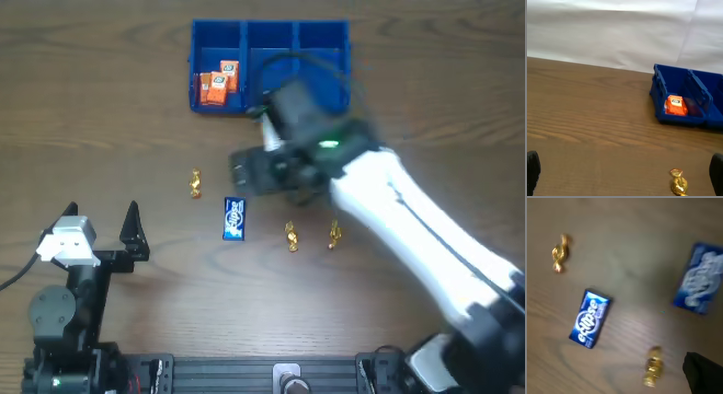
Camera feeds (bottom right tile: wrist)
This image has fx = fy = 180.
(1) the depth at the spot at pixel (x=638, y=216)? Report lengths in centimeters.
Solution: 28.6 centimeters
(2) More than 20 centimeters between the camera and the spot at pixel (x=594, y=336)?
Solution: yep
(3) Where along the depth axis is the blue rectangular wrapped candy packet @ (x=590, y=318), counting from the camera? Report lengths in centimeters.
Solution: 28.2 centimeters
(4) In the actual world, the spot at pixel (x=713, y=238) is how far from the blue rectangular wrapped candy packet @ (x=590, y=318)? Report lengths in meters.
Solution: 0.215 meters
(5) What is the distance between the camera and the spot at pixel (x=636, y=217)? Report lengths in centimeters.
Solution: 28.7 centimeters
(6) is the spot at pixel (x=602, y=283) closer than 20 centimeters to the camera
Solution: nope
